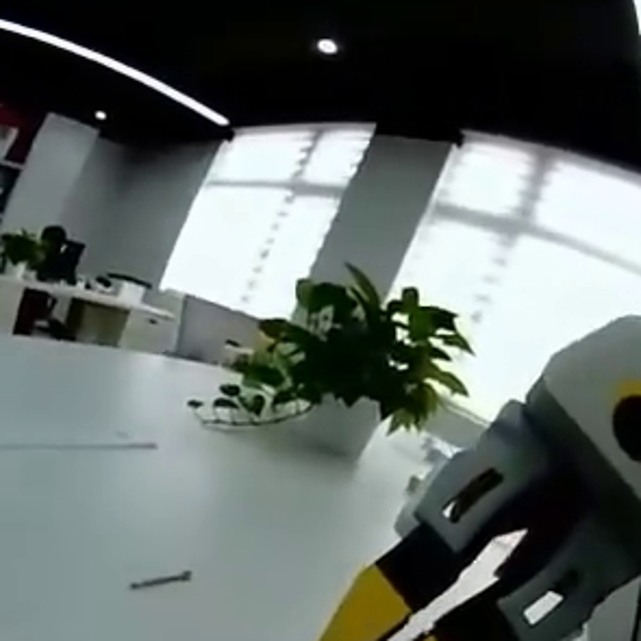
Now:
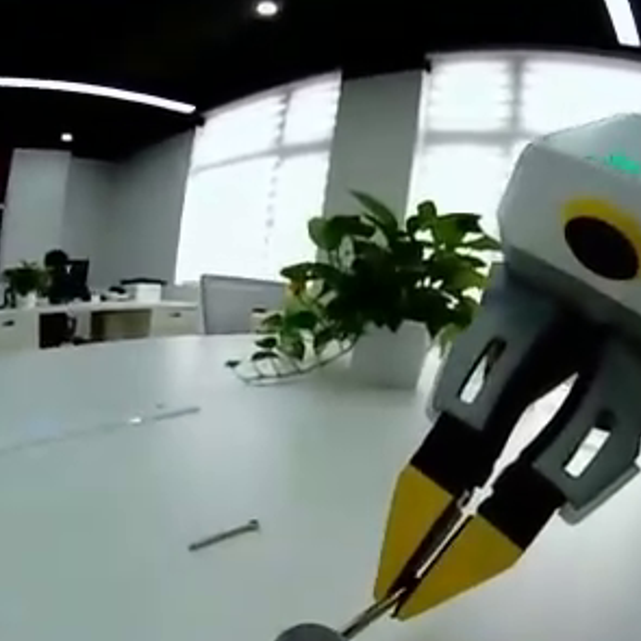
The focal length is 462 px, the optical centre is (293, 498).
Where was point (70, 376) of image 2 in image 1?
[47, 380]
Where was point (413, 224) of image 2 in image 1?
[394, 307]
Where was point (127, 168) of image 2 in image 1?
[146, 162]
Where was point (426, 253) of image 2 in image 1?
[399, 333]
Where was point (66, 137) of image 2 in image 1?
[99, 115]
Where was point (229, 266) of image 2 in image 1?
[214, 288]
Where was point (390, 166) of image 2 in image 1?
[394, 227]
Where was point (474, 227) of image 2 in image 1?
[449, 324]
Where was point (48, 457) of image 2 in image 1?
[19, 465]
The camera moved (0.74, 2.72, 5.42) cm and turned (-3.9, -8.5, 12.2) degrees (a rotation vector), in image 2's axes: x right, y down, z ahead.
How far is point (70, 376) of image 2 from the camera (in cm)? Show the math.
Match in image 1: (47, 380)
Lens distortion: too large to triangulate
Depth: about 63.4 cm
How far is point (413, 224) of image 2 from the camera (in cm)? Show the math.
Match in image 1: (394, 307)
Lens distortion: too large to triangulate
Depth: about 70.1 cm
